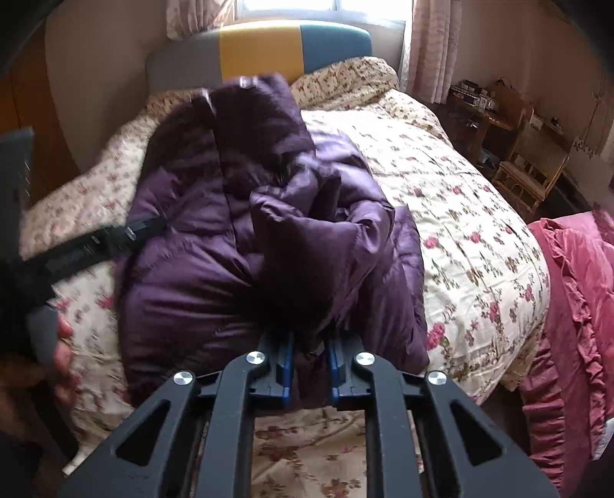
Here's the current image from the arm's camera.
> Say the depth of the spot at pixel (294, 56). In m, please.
0.805 metres from the camera.
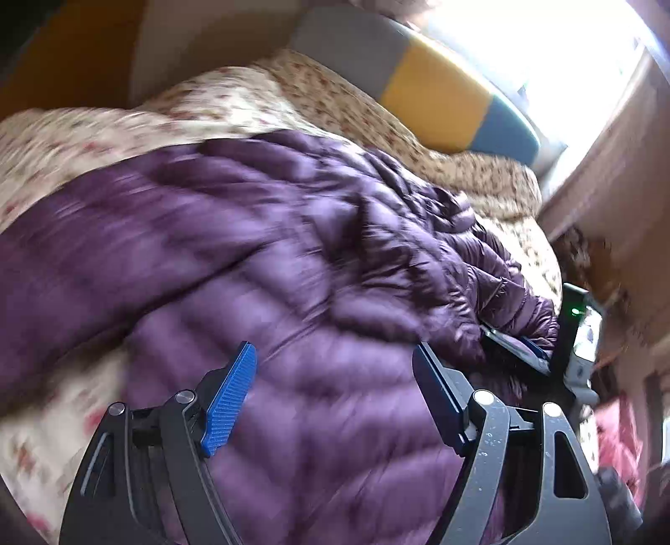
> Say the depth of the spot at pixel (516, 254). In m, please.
0.597 metres from the camera.
